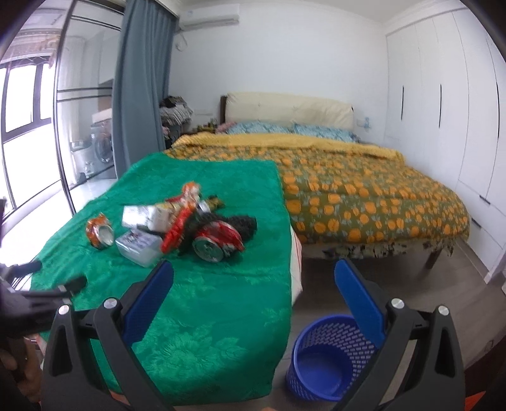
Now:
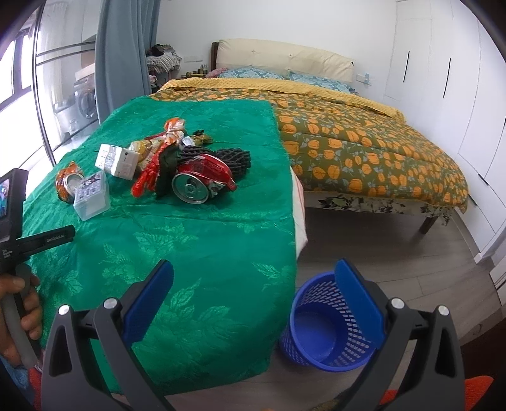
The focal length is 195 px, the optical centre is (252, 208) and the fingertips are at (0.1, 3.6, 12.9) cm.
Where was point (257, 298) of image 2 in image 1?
[259, 332]
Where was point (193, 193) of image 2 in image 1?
[210, 253]
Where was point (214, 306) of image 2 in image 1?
[227, 337]
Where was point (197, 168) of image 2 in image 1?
[213, 233]
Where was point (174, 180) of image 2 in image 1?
[194, 242]
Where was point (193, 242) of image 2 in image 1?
[210, 291]
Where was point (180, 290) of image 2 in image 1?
[201, 325]
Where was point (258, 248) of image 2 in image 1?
[261, 296]
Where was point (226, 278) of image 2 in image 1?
[236, 317]
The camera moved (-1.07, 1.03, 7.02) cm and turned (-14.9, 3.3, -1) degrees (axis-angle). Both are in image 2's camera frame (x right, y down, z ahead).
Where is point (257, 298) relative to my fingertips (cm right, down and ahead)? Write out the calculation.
In image 1: (259, 332)
Lens distortion: too large to triangulate
Depth ≈ 17.2 cm
Right of the camera ≈ 0.4 cm
Down from the camera ≈ 8.6 cm
From the fingertips = (right, down, depth) - fingertips = (0.4, 8.6, 17.2) - (0.1, 3.6, 12.9) = (0.3, 5.0, 4.3) cm
Would closing now pinch that exact spot? no
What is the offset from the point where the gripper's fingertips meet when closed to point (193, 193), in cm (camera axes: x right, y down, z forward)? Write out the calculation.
In image 1: (210, 253)
Lens distortion: small
Without the rotation = (210, 253) rotated by (14.9, -3.3, 1) degrees = (199, 201)
Disparity in y = 201 - 193 = 8 px, too small to triangulate
Depth ≈ 25.0 cm
Right of the camera ≈ -7.9 cm
Down from the camera ≈ -2.1 cm
From the fingertips = (right, down, depth) - fingertips = (-7.9, -2.1, 25.0) - (0.1, 3.6, 12.9) = (-8.0, -5.7, 12.1) cm
Would closing now pinch that exact spot? no
